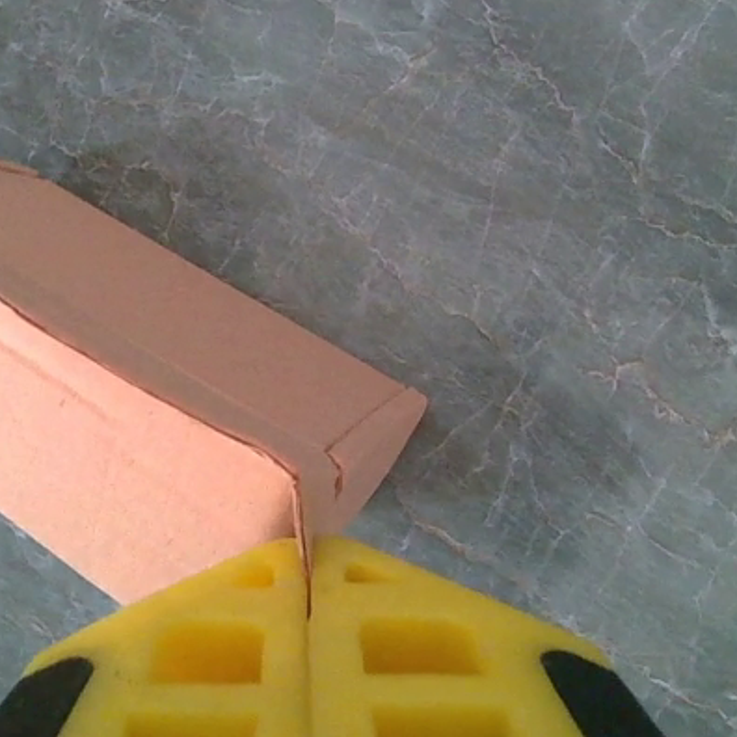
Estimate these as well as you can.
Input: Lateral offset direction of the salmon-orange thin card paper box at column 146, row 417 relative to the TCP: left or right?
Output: left
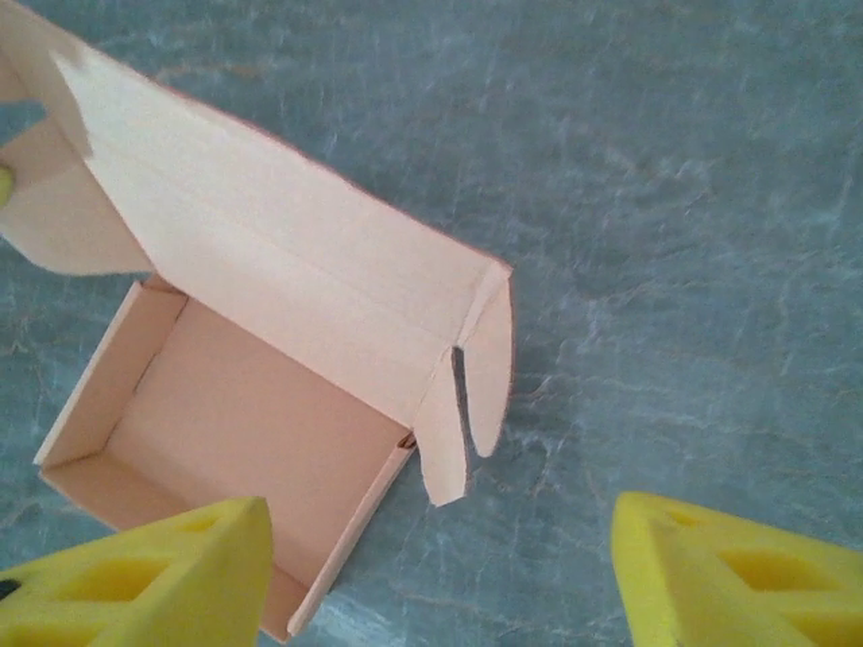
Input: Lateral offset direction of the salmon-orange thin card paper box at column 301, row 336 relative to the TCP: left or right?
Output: left
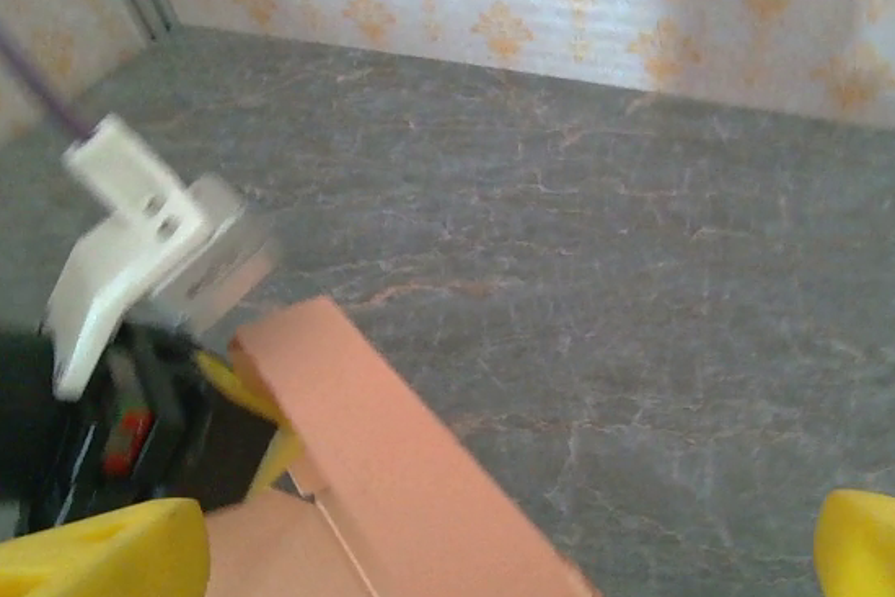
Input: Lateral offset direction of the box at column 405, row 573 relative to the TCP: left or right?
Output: left
